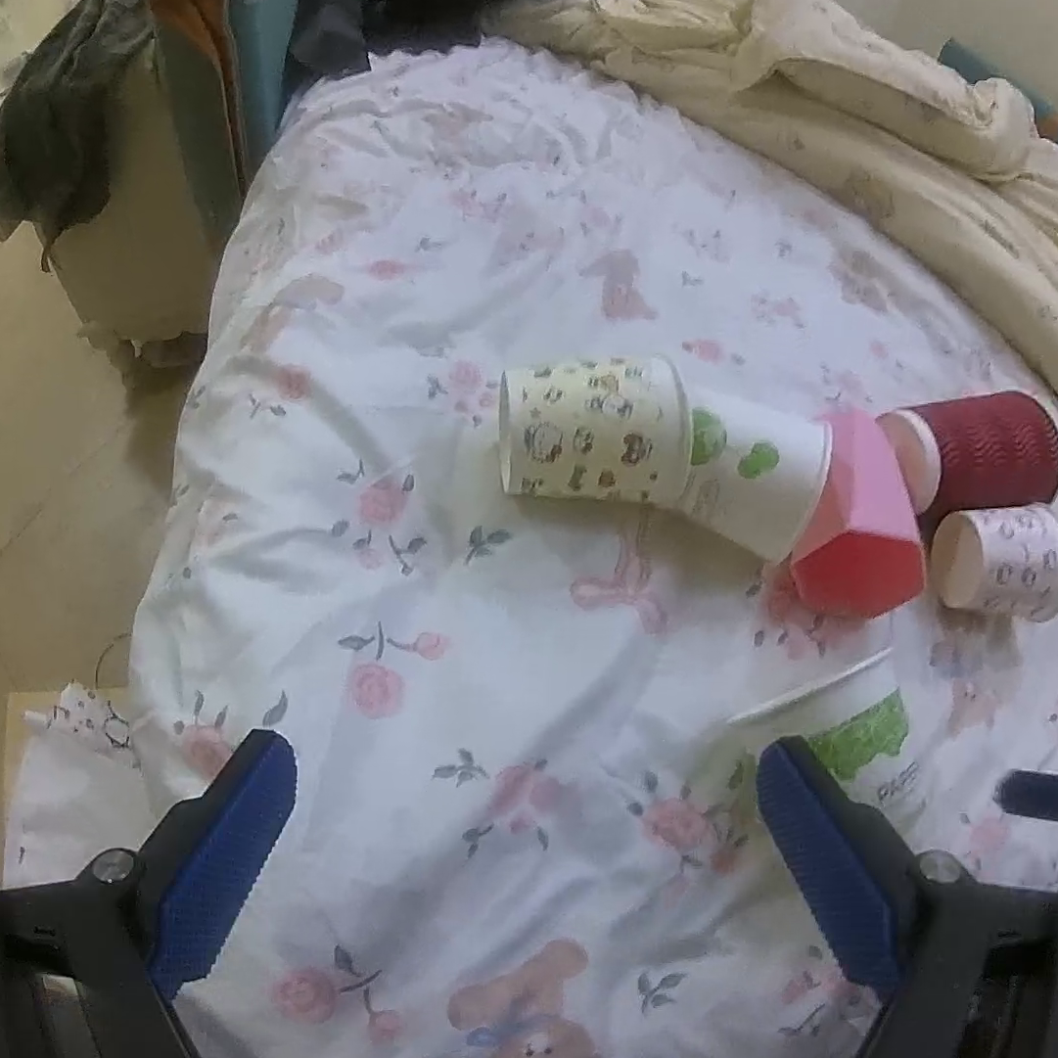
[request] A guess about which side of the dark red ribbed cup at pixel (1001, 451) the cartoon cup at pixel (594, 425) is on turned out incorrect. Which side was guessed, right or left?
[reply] right
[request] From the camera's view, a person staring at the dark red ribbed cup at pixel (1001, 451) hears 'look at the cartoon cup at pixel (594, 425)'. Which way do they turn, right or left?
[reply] left
